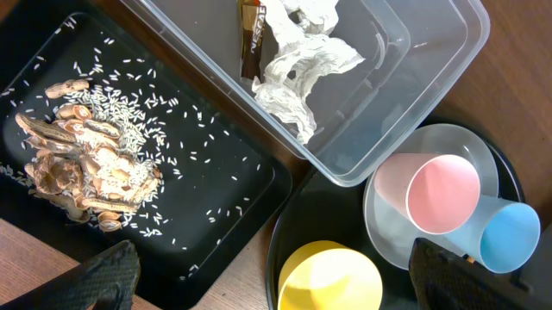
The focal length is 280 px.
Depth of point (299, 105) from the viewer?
28.0 centimeters
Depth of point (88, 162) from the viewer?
27.0 centimeters
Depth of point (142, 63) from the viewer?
27.1 centimeters
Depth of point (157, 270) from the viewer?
30.4 centimeters
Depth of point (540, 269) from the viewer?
40.3 centimeters
